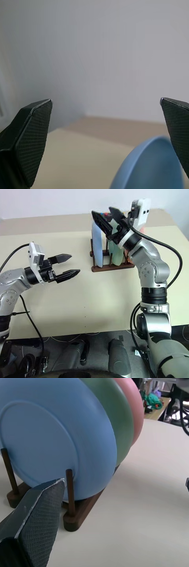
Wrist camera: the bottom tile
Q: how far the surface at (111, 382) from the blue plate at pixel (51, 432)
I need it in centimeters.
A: 10.6cm
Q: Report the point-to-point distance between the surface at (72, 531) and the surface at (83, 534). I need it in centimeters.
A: 1.7cm
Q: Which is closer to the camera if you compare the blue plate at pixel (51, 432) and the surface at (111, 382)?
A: The blue plate at pixel (51, 432)
